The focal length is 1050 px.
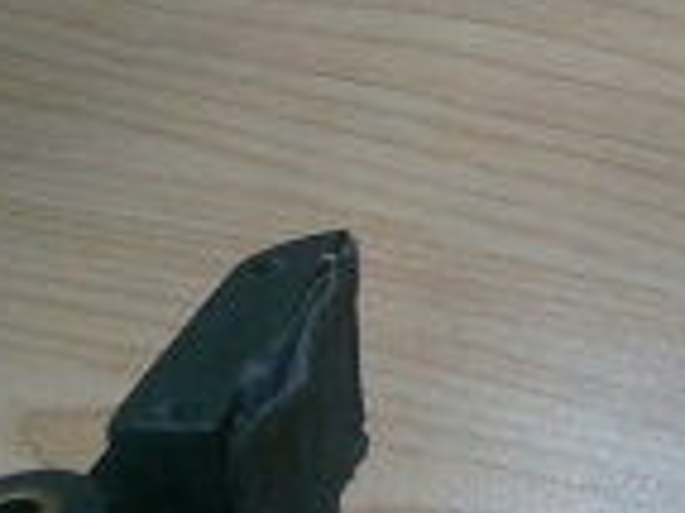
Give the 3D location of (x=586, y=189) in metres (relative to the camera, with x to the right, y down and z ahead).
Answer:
(0.038, -0.010, 0.157)

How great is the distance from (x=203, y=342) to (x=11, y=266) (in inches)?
4.84

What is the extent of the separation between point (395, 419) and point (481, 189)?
40 mm

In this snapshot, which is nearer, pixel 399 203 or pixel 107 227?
pixel 399 203

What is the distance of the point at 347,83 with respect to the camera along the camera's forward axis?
0.19 m

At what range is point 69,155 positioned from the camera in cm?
20.8

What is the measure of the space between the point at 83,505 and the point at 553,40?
0.13 m

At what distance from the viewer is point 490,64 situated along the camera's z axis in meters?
0.18

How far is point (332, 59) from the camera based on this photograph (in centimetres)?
19.6

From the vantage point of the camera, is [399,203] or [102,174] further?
[102,174]

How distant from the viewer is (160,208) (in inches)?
7.50

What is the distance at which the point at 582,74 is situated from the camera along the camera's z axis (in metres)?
0.17

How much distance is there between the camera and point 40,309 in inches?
7.37

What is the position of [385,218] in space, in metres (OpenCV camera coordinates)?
(0.007, -0.006, 0.169)

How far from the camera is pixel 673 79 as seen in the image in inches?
6.40

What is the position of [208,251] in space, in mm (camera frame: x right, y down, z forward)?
(-21, -1, 180)

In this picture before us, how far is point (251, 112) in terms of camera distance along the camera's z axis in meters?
0.20

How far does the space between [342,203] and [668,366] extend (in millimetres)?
63

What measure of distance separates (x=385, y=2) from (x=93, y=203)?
6.4 cm

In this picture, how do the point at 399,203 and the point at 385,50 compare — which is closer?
the point at 399,203
